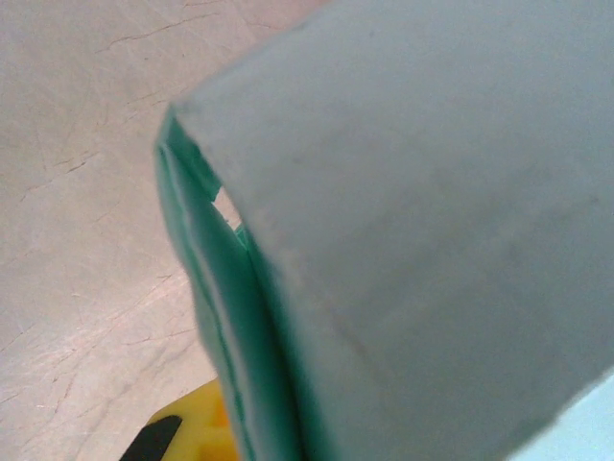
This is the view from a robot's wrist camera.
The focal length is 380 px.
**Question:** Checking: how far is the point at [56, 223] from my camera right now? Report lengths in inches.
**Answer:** 7.0 in.

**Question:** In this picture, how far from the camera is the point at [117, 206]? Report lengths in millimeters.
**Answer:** Looks like 196 mm.

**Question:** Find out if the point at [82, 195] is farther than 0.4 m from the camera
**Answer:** No.

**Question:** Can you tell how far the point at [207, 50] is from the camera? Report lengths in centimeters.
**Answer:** The camera is 21.2 cm from the point at [207, 50].

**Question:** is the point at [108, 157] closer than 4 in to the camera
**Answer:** No.

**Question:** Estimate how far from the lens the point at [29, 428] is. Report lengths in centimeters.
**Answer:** Somewhere near 19.0 cm.

